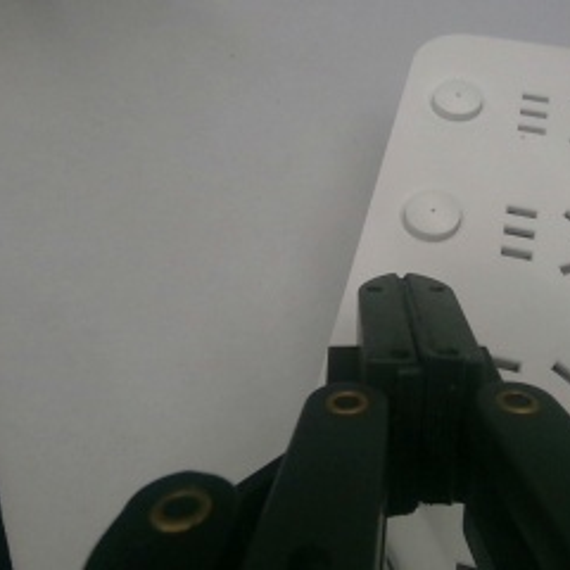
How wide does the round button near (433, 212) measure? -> 0.6 inches
